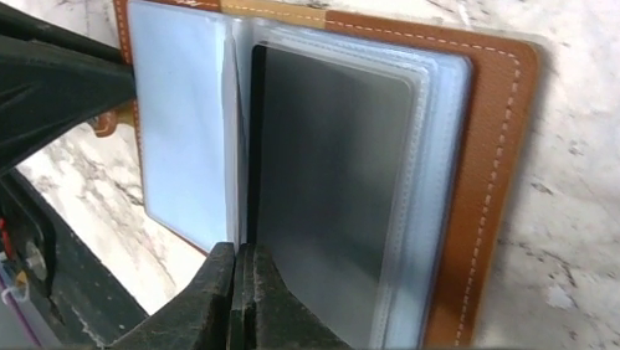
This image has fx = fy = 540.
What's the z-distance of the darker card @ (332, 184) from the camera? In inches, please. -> About 6.2 inches
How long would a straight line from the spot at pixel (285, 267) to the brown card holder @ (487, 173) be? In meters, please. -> About 0.080 meters
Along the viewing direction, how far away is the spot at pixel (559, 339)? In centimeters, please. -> About 13.4 centimeters
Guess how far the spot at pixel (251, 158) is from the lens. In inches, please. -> About 7.1 inches
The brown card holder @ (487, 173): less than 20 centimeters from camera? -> Yep
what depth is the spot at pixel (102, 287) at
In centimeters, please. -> About 32.3 centimeters
